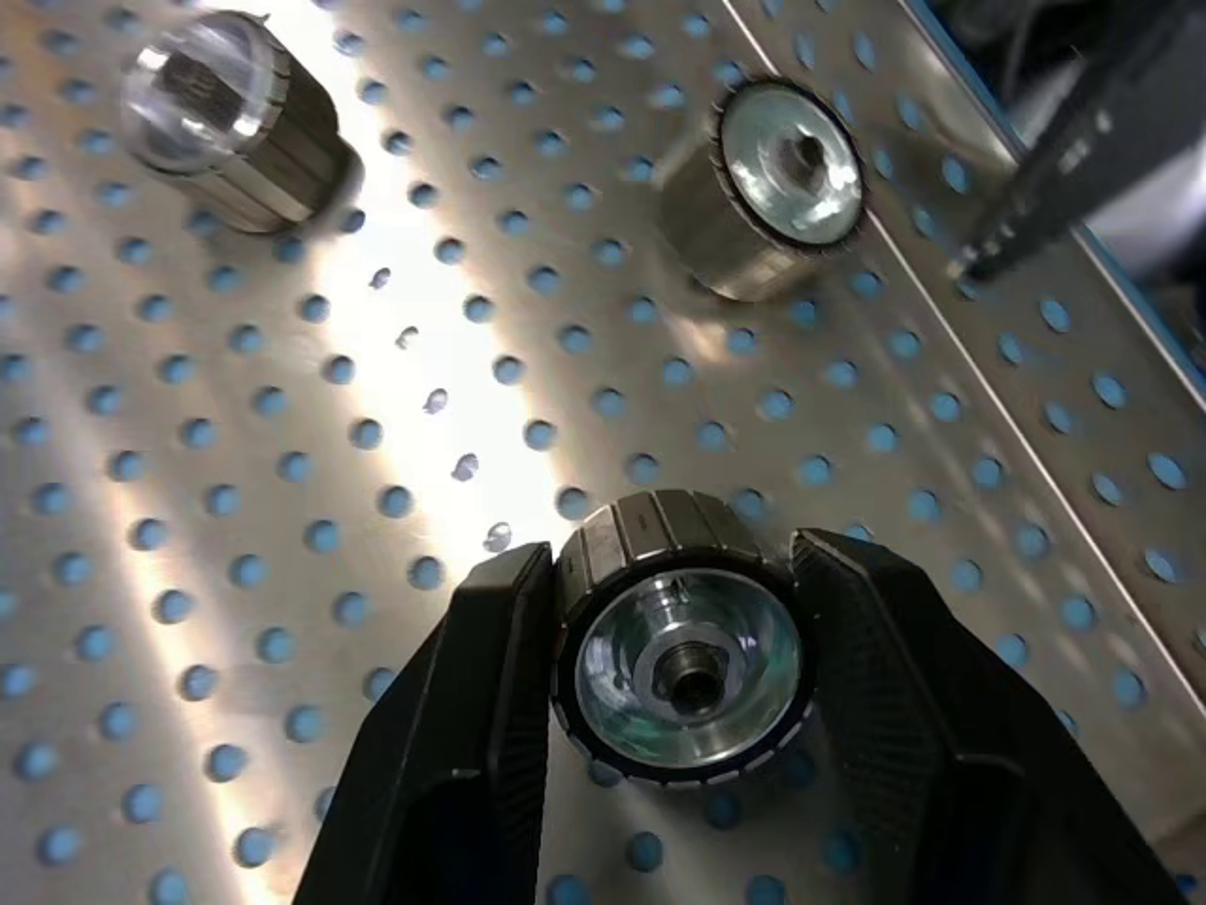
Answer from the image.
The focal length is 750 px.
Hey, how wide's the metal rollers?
The metal rollers is approximately 1.3 inches in width.
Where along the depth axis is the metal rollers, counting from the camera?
The metal rollers is at a depth of 3.8 inches.
